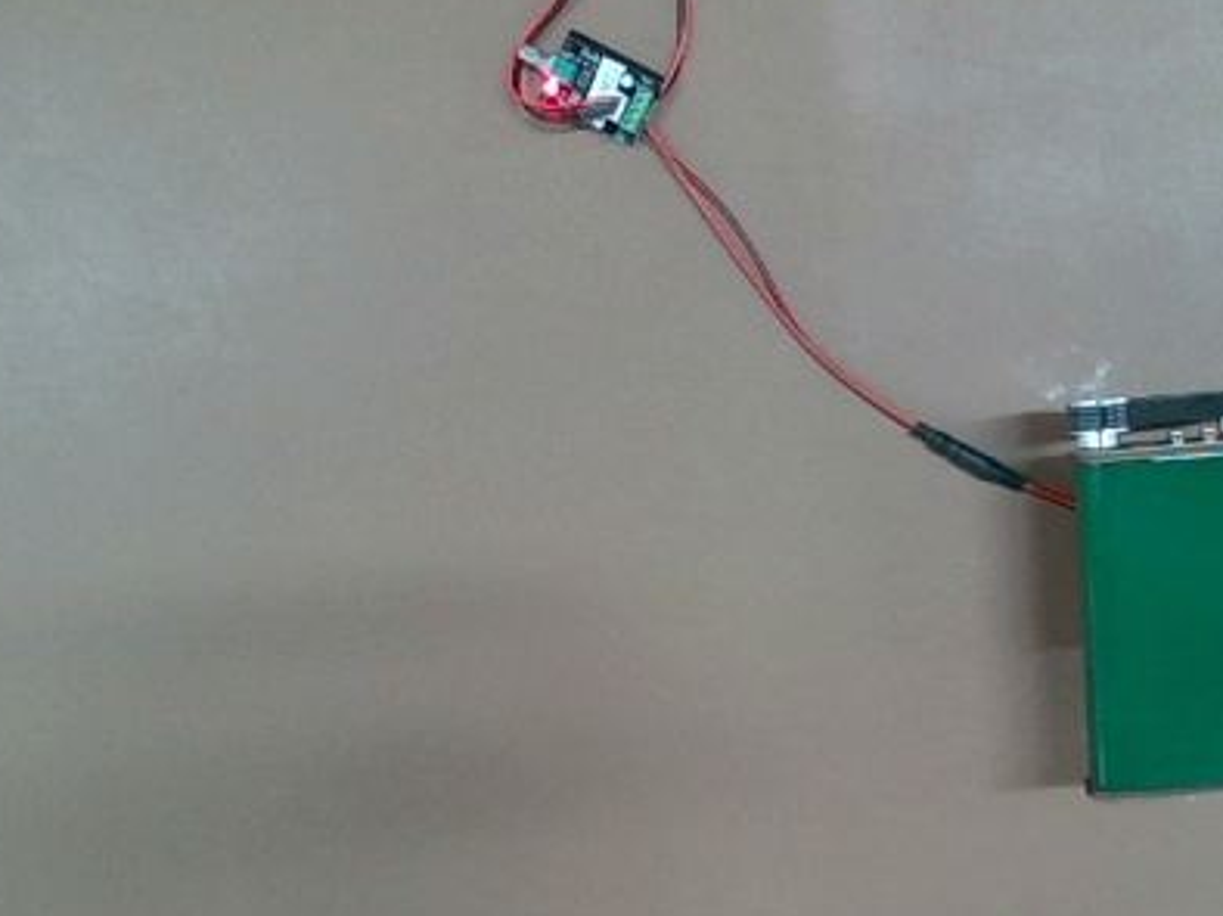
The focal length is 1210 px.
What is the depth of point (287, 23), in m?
0.56
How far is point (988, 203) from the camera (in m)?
0.56
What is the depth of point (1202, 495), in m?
0.52
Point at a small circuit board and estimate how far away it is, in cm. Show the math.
Position in the image: (613, 88)
Edge pixels: (554, 63), (650, 114)
Size in the image = √((650 - 554)² + (114 - 63)²) = 109 px
Real size ≈ 4.9 cm
Depth = focal length · real size / size in the image = 1210 · 4.9 / 109 = 54.4 cm
